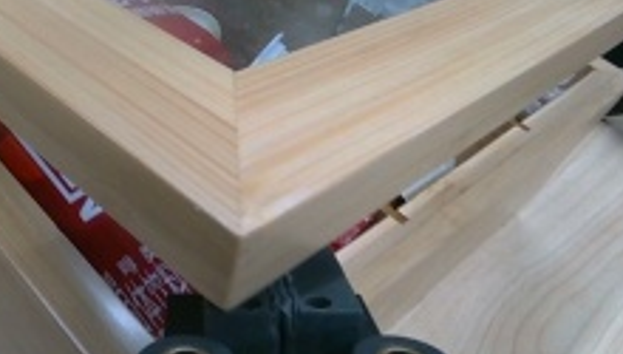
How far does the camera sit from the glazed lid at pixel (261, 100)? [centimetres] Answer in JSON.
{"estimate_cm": 7.9}
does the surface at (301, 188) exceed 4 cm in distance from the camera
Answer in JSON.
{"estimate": true}
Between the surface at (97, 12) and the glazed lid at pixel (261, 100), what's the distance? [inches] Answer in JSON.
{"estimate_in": 1.1}
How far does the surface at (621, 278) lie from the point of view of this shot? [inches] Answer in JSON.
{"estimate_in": 11.6}
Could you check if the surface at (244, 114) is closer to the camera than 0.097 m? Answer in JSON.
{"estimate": true}
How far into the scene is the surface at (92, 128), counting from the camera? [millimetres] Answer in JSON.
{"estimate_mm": 66}
